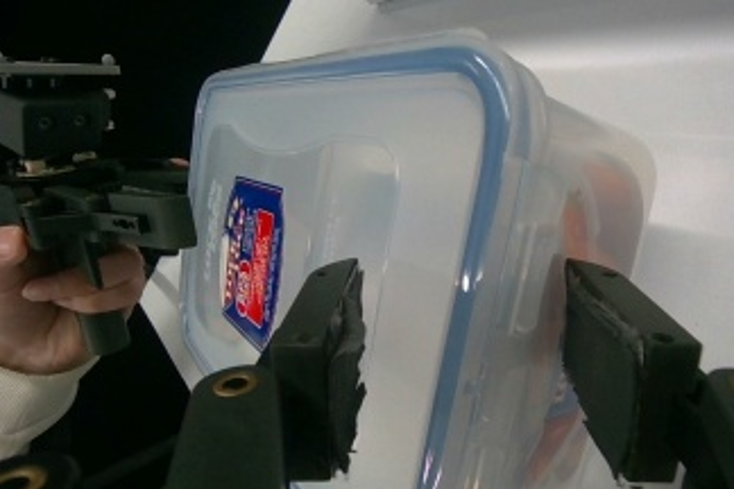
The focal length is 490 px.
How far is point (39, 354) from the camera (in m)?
0.301
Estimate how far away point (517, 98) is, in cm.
7.9
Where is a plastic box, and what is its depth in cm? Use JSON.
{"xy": [393, 152], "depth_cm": 10.6}
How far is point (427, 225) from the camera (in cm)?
9.5
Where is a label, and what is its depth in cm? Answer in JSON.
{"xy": [243, 245], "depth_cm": 19.0}
